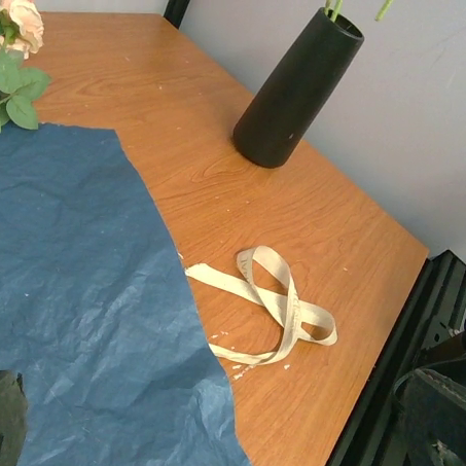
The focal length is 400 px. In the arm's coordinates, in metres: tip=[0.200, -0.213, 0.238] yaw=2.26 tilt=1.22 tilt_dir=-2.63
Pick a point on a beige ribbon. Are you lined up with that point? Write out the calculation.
Beige ribbon: pixel (270, 306)
Where the gripper would land if lowered vertically: below the image
Gap right in the image ≈ 0.174 m
Gap up in the image ≈ 0.216 m
Image right, in the arm's axes = (cos(yaw), sin(yaw)) = (cos(2.26), sin(2.26)) = (-0.636, 0.772)
Image up, in the arm's axes = (-sin(yaw), cos(yaw)) = (-0.772, -0.636)
Move = gap right × image right + gap up × image up = 0.174 × (-0.636, 0.772) + 0.216 × (-0.772, -0.636) = (-0.277, -0.003) m
Goal = tip + move = (0.200, -0.213) + (-0.277, -0.003) = (-0.077, -0.216) m
Length of the move = √((-0.277)² + (-0.003)²) = 0.277 m
Lined up (within 0.02 m)? 0.277 ≥ 0.02, so no
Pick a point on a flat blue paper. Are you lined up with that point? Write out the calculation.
Flat blue paper: pixel (15, 267)
Where the gripper would land if lowered vertically: below the image
Gap right in the image ≈ -0.081 m
Gap up in the image ≈ 0.179 m
Image right, in the arm's axes = (cos(yaw), sin(yaw)) = (cos(2.26), sin(2.26)) = (-0.636, 0.772)
Image up, in the arm's axes = (-sin(yaw), cos(yaw)) = (-0.772, -0.636)
Move = gap right × image right + gap up × image up = -0.081 × (-0.636, 0.772) + 0.179 × (-0.772, -0.636) = (-0.087, -0.176) m
Goal = tip + move = (0.200, -0.213) + (-0.087, -0.176) = (0.113, -0.389) m
Length of the move = √((-0.087)² + (-0.176)²) = 0.196 m
Lined up (within 0.02 m)? 0.196 ≥ 0.02, so no
